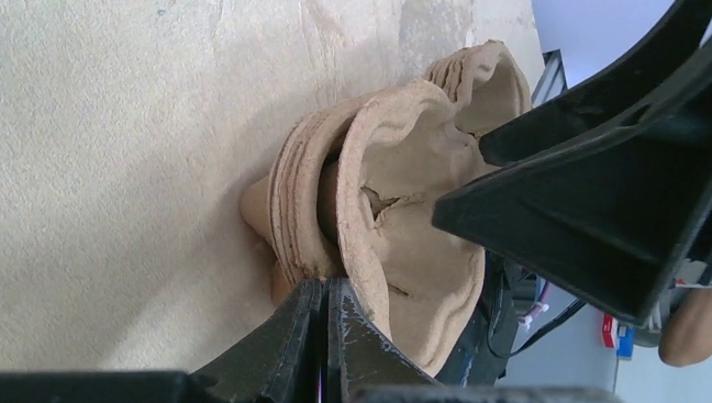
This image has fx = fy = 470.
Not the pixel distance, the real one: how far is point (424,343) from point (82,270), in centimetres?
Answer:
12.2 cm
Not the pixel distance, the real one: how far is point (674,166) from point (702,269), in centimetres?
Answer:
4.3 cm
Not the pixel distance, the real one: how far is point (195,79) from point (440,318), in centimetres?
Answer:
13.5 cm
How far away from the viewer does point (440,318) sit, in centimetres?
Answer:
19.1 cm
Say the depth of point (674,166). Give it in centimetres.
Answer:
13.9 cm
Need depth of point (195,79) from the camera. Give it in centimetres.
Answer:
18.0 cm
